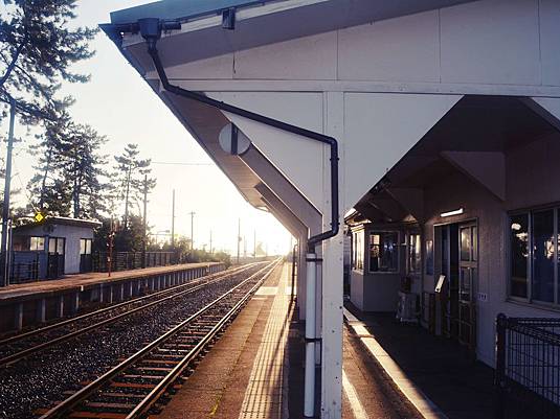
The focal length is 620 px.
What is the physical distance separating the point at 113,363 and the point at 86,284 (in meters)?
12.8

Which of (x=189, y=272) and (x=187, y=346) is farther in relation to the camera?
(x=189, y=272)

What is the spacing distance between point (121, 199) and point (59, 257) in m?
38.1

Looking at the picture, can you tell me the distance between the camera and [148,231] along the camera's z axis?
66714 millimetres

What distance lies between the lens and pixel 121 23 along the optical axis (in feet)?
17.1

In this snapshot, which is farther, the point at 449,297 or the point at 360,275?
the point at 360,275

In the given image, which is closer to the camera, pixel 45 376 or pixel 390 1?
pixel 390 1

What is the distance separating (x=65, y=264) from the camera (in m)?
30.7

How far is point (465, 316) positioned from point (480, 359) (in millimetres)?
1132

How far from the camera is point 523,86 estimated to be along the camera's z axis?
18.0 ft

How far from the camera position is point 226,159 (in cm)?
1054

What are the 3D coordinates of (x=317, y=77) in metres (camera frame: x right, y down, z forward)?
(0.33, -1.17, 5.47)

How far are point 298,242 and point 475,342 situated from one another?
24.6 feet

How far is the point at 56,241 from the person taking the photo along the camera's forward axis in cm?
2991

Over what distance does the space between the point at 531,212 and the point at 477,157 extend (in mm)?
1151

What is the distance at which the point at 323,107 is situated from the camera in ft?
17.7

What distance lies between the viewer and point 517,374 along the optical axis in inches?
230

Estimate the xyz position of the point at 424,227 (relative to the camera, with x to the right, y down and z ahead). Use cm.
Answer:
(318, 39, 1363)

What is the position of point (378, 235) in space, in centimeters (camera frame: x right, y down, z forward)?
(267, 71, 1680)

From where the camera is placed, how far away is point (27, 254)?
27.1m

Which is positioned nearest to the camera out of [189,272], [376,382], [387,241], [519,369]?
[519,369]

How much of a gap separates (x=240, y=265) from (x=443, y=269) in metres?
65.6

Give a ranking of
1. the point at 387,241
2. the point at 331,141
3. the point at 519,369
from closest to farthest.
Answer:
the point at 331,141 → the point at 519,369 → the point at 387,241
